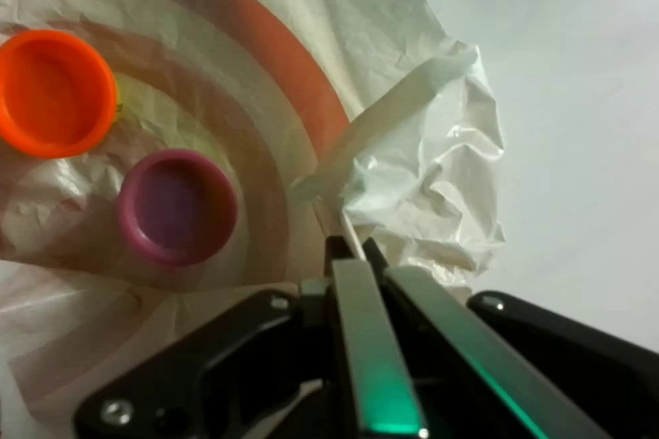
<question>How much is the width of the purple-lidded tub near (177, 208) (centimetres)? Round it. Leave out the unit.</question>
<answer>5</answer>
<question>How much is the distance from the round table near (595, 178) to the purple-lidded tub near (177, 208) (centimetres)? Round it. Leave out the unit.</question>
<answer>23</answer>
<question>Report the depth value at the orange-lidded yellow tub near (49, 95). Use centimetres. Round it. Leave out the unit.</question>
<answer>20</answer>
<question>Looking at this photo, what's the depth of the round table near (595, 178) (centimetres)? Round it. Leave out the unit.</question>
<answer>28</answer>
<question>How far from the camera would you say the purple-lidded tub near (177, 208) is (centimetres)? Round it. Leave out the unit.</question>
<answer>22</answer>
